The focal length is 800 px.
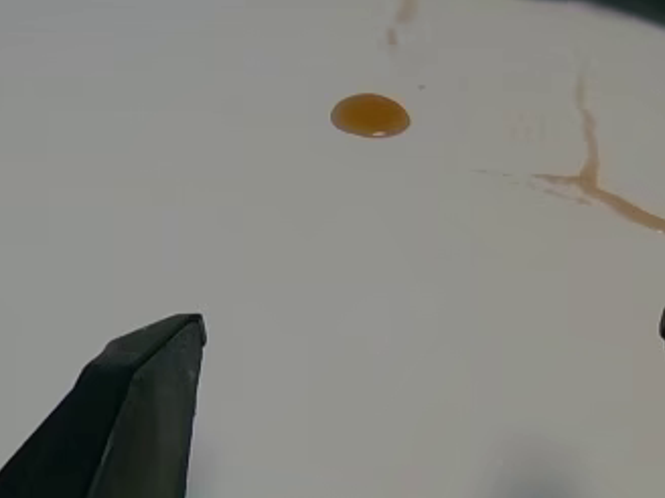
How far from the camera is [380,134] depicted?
277 millimetres

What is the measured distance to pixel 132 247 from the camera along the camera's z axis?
227mm

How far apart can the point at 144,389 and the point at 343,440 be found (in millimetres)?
88

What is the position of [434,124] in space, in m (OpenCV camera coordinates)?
(0.036, -0.044, 0.283)

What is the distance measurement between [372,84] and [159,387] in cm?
22.3

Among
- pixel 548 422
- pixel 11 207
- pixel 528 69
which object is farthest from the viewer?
pixel 528 69

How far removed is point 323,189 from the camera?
25.2 centimetres

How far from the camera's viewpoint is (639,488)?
167 millimetres

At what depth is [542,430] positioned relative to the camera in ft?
0.589

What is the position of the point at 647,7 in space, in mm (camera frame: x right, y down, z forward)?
(145, -111, 368)

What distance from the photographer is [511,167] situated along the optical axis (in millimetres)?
264

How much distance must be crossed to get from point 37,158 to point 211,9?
4.90 inches

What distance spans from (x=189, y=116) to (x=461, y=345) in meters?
0.135

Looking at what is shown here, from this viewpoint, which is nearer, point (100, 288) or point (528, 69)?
point (100, 288)

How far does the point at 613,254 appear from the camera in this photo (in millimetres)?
231

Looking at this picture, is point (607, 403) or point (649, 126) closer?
point (607, 403)

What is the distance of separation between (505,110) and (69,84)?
0.515 feet

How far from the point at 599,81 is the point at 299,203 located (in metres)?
0.142

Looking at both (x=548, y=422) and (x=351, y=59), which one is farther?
(x=351, y=59)

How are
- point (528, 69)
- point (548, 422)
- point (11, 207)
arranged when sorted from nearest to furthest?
point (548, 422), point (11, 207), point (528, 69)

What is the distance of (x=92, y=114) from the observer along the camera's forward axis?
282mm

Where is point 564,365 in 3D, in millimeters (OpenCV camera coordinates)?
(58, 29, 196)

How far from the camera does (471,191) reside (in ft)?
0.831
